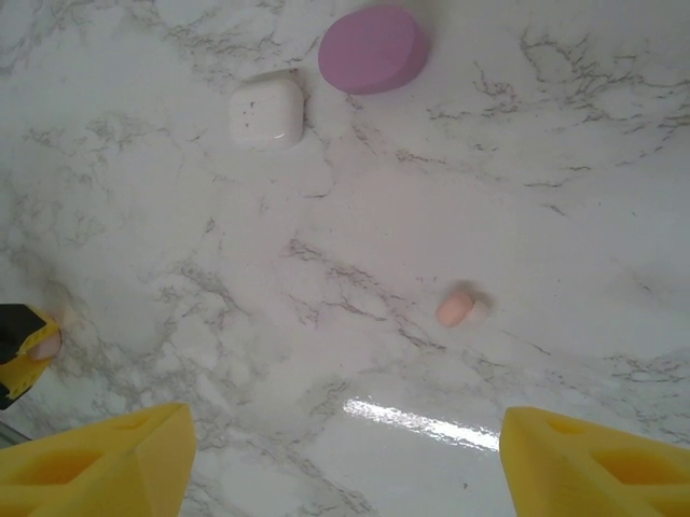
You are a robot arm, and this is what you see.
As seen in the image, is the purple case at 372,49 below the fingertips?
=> No.
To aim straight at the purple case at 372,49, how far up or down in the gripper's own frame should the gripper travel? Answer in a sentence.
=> The purple case at 372,49 is 7.6 centimeters up.
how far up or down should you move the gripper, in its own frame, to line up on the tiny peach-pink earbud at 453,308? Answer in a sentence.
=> In the end effector's frame, the vertical correction needed to align with the tiny peach-pink earbud at 453,308 is 4.7 centimeters down.
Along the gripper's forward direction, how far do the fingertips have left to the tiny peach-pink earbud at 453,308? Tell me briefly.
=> Estimated 12.2 centimeters.
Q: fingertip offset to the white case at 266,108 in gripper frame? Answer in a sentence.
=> The white case at 266,108 is 5.2 centimeters left, 4.3 centimeters up and 21.8 centimeters forward.
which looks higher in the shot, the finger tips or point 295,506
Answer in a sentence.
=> In the shot, the finger tips appear higher than point 295,506.
